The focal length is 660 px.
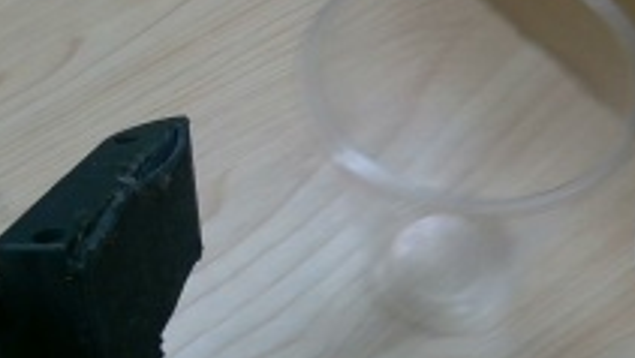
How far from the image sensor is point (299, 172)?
23.2 centimetres

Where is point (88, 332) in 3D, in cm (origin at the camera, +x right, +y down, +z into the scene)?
(-2.5, 1.7, 7.5)

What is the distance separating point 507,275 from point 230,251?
3.54 inches

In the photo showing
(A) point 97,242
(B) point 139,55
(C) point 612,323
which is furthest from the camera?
(B) point 139,55

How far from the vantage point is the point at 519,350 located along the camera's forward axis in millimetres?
191

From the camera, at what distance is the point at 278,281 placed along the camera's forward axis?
0.691 ft

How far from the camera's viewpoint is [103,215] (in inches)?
3.14

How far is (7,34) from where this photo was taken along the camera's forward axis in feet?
0.93

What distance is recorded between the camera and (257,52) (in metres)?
0.27

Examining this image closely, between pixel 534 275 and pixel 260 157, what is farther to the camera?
pixel 260 157

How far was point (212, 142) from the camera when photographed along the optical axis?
24.3 centimetres

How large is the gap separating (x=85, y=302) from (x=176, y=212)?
2.6 cm

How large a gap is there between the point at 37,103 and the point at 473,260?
17.5cm

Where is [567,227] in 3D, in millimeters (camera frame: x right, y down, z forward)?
(83, 16, 210)

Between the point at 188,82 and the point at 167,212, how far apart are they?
0.17 m

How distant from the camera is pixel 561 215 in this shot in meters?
0.21

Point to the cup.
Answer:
[473, 115]

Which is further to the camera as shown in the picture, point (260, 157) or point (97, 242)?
point (260, 157)
